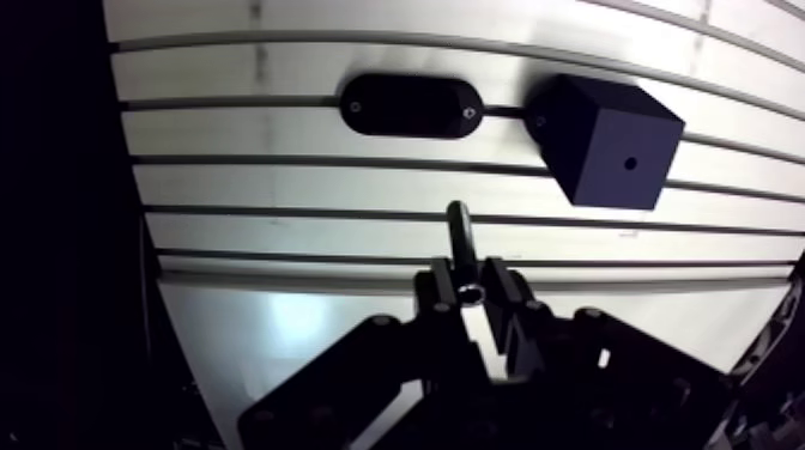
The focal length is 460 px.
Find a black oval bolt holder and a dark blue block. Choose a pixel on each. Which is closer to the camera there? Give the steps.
Black oval bolt holder: at (409, 105), depth ≈ 31.2 cm
Dark blue block: at (610, 137), depth ≈ 26.9 cm
Depths: 26.9 < 31.2
Answer: dark blue block
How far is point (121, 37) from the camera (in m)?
0.283
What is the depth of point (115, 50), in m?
0.293
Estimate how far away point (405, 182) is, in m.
0.369
